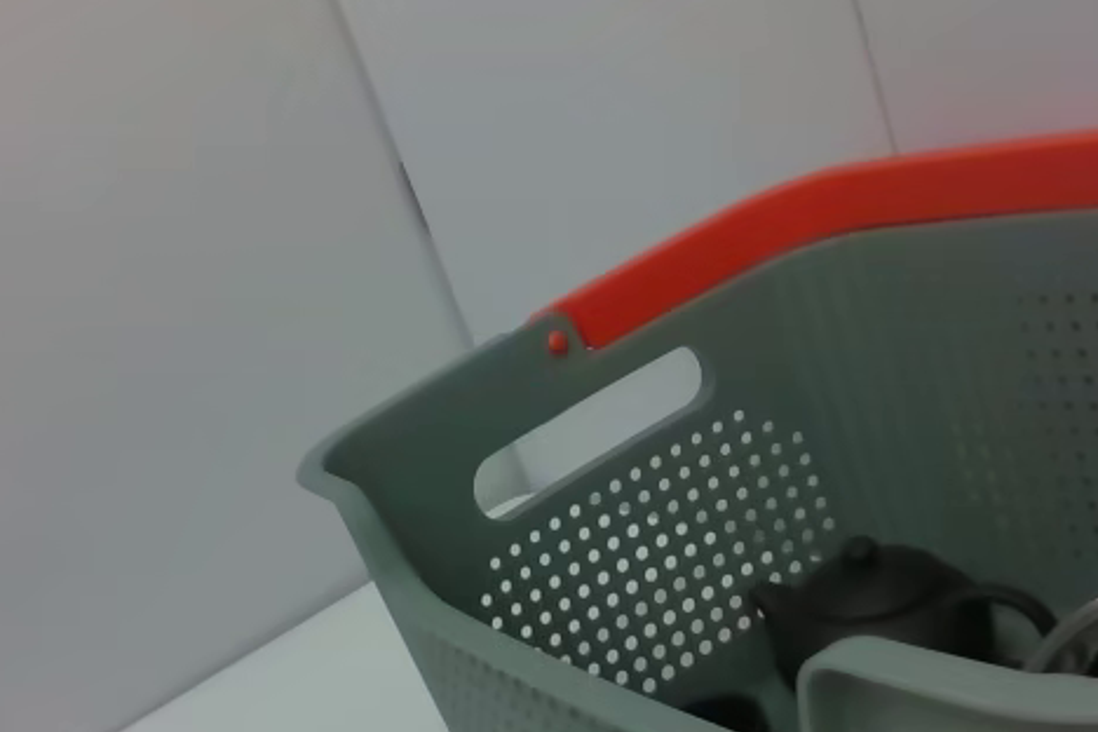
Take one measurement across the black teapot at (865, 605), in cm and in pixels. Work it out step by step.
True size ≈ 9.5 cm
Endpoints: (765, 617), (1015, 589)
Size in pixels = √((1015 − 765)² + (617 − 589)²) = 252 px
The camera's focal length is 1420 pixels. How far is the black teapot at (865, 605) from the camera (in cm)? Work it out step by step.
Distance from the camera = focal length × true size / size in pixels = 1420 × 9.5 / 252 = 53.5 cm
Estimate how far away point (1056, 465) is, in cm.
53.3
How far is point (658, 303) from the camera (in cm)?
56.1
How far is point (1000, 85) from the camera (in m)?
0.511
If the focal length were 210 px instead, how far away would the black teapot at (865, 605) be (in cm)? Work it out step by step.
Distance from the camera = focal length × true size / size in pixels = 210 × 9.5 / 252 = 7.9 cm
